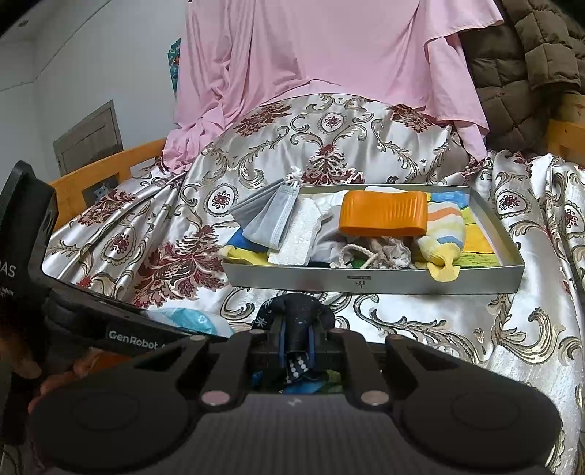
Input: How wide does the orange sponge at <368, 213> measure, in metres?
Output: 0.045m
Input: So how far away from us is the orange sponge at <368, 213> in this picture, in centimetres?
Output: 26.7cm
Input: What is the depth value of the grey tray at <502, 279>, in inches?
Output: 8.2in
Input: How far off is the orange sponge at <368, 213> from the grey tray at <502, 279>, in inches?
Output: 6.2in
